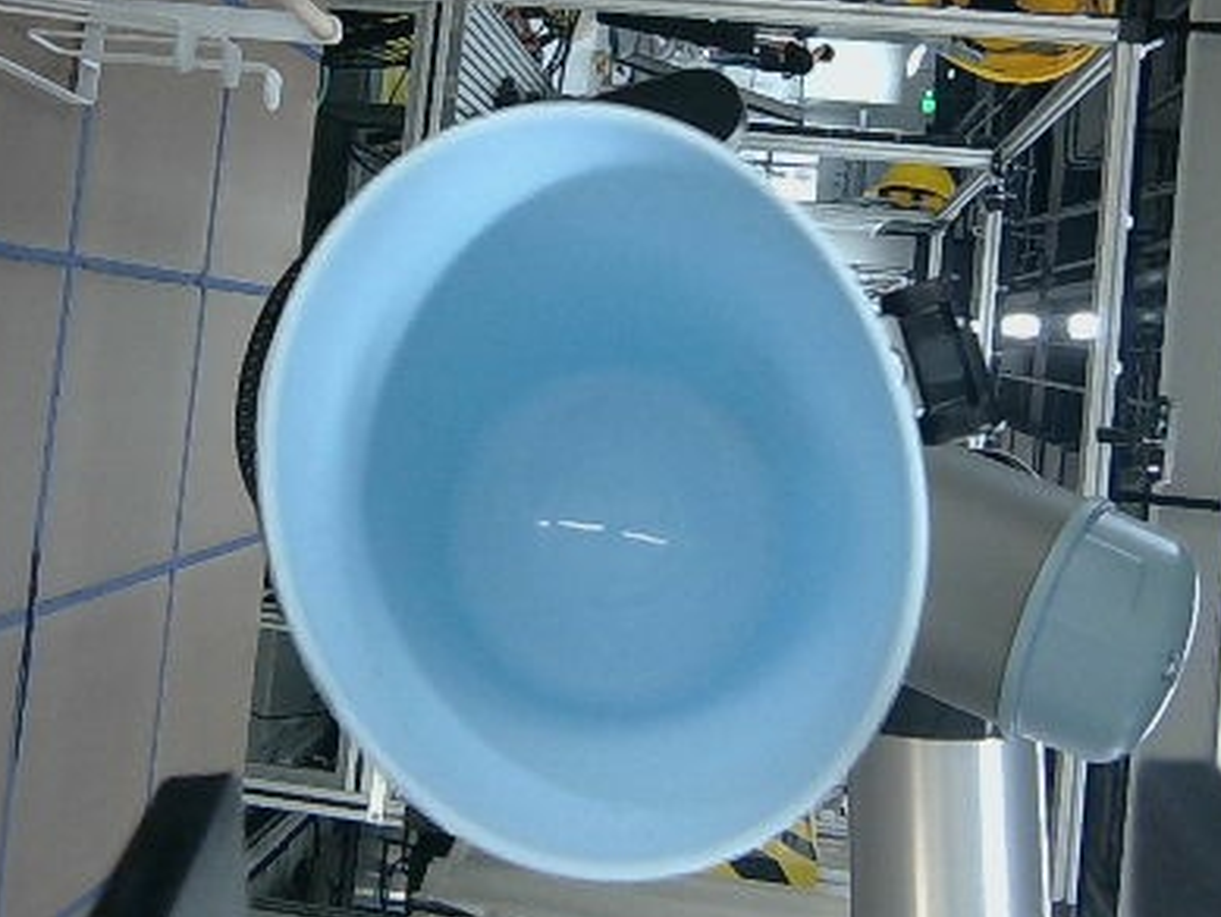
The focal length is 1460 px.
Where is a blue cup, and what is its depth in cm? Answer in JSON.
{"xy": [597, 513], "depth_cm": 20.5}
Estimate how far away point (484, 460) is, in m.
0.207
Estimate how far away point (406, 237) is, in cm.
16.5
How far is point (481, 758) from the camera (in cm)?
16.7
